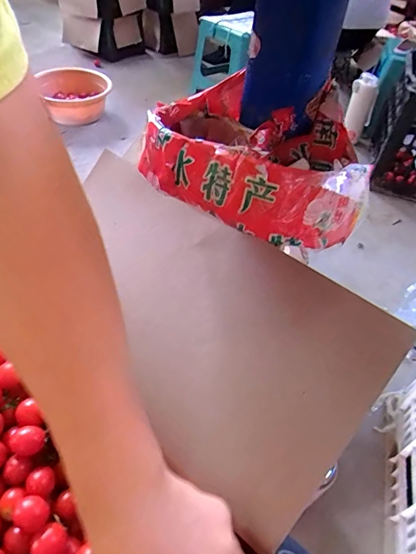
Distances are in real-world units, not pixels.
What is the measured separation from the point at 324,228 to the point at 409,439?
0.495m

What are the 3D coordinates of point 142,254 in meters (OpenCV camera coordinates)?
(-0.063, -0.022, 0.371)

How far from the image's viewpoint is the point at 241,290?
0.324 metres

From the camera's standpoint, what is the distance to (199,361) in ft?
1.087

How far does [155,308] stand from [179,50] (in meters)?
1.695

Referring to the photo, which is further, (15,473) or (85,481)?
(15,473)

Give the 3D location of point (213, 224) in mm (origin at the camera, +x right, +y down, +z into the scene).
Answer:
(4, -46, 339)

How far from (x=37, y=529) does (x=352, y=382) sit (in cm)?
25.8

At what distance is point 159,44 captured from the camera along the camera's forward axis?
5.633 ft

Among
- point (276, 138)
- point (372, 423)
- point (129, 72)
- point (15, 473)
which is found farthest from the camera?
point (129, 72)

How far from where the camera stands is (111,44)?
5.449 feet

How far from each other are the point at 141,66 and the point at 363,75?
0.965 metres

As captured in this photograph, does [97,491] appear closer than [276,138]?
Yes

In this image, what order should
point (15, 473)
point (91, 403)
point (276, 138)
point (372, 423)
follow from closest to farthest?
1. point (91, 403)
2. point (276, 138)
3. point (15, 473)
4. point (372, 423)

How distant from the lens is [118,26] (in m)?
1.641

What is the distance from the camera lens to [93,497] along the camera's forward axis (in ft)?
0.699

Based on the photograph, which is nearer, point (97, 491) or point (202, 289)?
point (97, 491)

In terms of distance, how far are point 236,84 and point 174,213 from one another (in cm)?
13.0

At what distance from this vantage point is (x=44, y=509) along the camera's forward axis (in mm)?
290

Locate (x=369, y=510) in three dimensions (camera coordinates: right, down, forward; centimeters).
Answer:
(23.7, 34.3, 56.2)

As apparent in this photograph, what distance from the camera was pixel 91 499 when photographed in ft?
0.700

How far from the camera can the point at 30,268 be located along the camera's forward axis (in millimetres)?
190

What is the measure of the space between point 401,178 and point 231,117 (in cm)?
100.7
